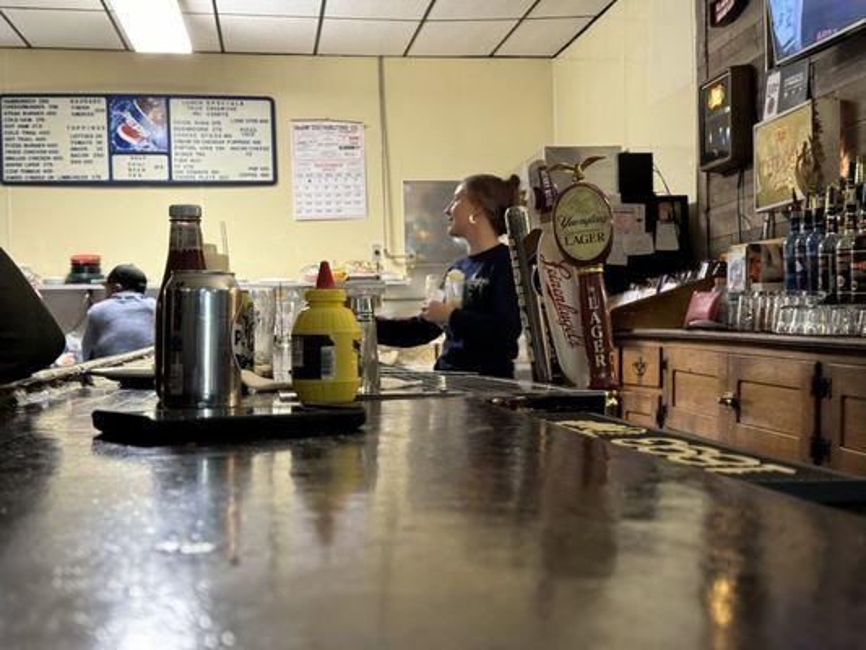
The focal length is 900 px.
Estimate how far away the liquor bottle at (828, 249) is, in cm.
267.8
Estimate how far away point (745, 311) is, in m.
3.079
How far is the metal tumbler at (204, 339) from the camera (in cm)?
115.9
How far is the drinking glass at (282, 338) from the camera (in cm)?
209.0
